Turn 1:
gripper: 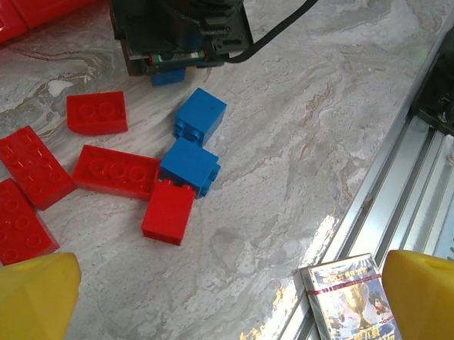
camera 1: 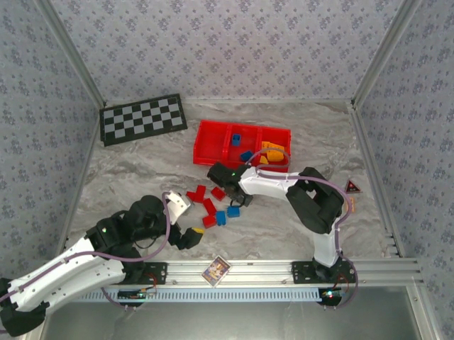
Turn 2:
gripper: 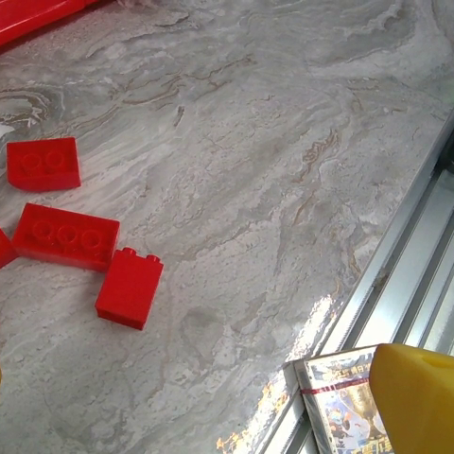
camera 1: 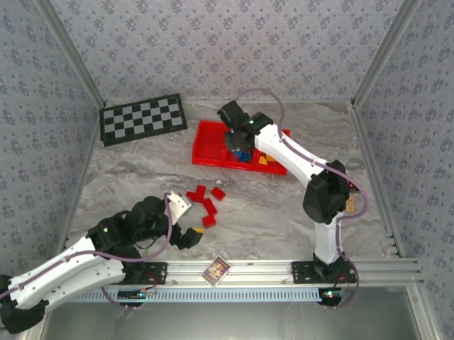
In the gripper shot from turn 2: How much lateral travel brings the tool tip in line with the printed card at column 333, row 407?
right by 0.093 metres
